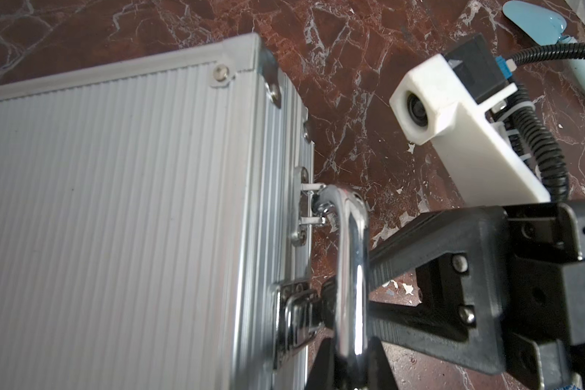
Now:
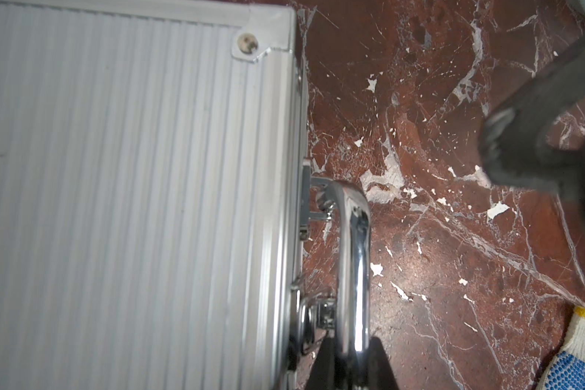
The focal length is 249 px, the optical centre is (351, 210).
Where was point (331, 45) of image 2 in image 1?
[383, 118]
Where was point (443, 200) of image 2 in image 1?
hidden
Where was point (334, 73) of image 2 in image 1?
[384, 138]
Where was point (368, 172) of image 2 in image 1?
[406, 213]
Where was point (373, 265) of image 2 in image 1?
[406, 285]
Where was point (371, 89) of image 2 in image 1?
[410, 150]
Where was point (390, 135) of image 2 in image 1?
[423, 186]
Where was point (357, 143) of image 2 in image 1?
[399, 191]
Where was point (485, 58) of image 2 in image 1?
hidden
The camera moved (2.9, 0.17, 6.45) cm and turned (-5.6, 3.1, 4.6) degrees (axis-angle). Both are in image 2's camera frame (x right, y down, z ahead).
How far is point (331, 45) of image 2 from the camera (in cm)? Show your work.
Same point in image 1: (383, 118)
Lens distortion: small, but non-square pixels can throw off triangulation
Depth ≈ 20.3 cm
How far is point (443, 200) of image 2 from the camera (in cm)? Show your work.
Same point in image 1: hidden, so can't triangulate
Depth ≈ 22.0 cm
